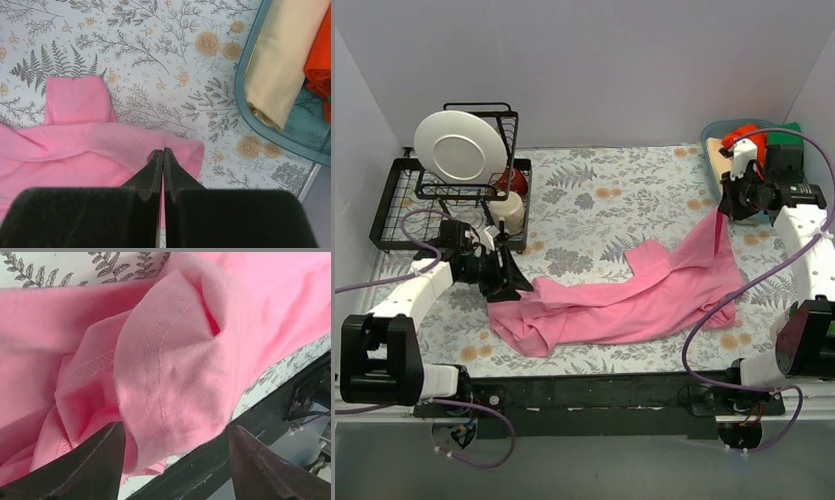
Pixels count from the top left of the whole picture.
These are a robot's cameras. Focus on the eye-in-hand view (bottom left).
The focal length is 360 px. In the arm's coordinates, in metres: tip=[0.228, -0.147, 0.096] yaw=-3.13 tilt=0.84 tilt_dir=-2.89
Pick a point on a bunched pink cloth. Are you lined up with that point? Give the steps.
Bunched pink cloth: at (185, 341)
Where the gripper would land if it went straight down: (151, 415)
Offset right in the picture ≈ 0.015 m
Offset up in the picture ≈ 0.033 m
Picture right, in the arm's axes = (cos(yaw), sin(yaw)) = (cos(-3.13), sin(-3.13)) = (-1.000, -0.012)
Picture up, in the arm's axes = (-sin(yaw), cos(yaw)) = (0.012, -1.000)
Move = offset right * picture right + offset up * picture up = 0.015 * (-1.000, -0.012) + 0.033 * (0.012, -1.000) = (-0.015, -0.033) m
Goal = tip + move = (0.228, -0.147) + (-0.015, -0.033) = (0.213, -0.180) m
Length of the move = sqrt((-0.015)^2 + (-0.033)^2) = 0.036 m
Lined up (within 0.02 m)? 0.036 >= 0.02, so no
